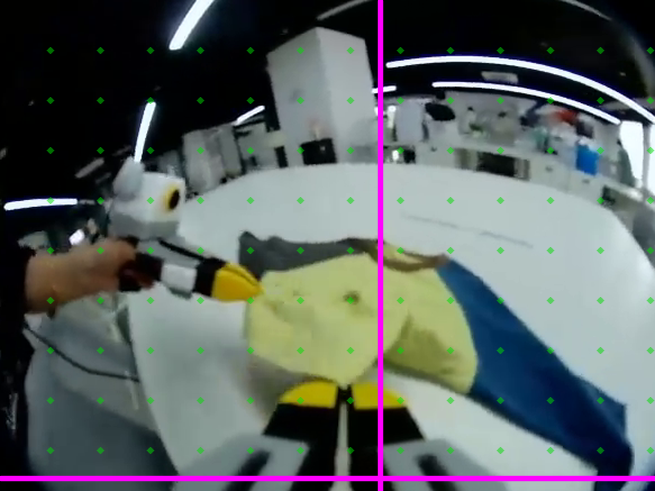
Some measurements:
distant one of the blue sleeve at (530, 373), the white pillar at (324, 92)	The white pillar.
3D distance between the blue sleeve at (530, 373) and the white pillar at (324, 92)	306 cm.
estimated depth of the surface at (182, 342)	28 cm.
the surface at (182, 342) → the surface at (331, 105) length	287 cm.
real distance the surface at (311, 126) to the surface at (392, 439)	314 cm.
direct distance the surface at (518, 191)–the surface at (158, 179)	80 cm.
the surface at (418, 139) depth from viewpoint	213 cm.
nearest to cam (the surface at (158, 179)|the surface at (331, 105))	The surface at (158, 179).
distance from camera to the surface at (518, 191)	51 cm.
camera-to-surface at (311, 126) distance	275 cm.
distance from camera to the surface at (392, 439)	5 cm.
